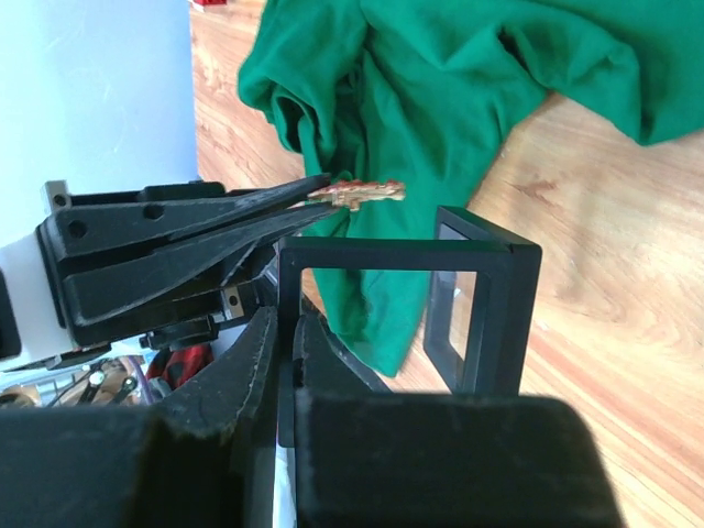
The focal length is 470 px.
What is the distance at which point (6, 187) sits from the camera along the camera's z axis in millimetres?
642

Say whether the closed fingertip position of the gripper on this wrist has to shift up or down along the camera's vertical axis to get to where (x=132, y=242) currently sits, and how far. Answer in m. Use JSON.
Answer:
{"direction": "up", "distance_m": 0.027}

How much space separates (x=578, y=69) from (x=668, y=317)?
107 mm

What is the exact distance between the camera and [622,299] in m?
0.218

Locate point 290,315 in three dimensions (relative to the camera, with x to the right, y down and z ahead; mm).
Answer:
(-18, 15, 139)

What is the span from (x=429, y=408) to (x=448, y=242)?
0.117 meters

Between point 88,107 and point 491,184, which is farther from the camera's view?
point 88,107

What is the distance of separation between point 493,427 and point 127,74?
2.546ft

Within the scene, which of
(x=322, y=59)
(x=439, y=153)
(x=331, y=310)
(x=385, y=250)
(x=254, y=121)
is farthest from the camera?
(x=254, y=121)

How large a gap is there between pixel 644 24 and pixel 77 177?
73.7cm

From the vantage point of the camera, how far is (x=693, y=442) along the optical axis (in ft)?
0.676

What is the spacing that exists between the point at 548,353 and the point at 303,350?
0.626ft

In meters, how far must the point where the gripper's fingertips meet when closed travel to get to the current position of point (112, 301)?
0.098

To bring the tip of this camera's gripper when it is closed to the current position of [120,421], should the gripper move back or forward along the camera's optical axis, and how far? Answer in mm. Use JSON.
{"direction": "back", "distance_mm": 116}

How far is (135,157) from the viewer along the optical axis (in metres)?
0.726

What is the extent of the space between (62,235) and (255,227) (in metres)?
0.083

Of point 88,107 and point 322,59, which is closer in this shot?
point 322,59

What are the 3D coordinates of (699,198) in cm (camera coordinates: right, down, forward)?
(12.9, -2.4, 18.6)

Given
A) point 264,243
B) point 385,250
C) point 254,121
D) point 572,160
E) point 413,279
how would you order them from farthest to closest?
point 254,121, point 413,279, point 264,243, point 572,160, point 385,250

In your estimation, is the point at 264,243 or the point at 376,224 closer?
the point at 264,243

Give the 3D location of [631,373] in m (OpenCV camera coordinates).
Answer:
(0.124, 0.049, 0.221)

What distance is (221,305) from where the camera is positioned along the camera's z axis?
267 millimetres

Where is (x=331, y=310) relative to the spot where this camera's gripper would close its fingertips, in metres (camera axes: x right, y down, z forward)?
(0.003, 0.019, 0.217)

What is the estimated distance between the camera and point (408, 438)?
0.033m

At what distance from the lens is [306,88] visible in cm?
29.6

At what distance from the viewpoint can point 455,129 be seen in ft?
0.867

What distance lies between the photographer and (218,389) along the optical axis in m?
0.082
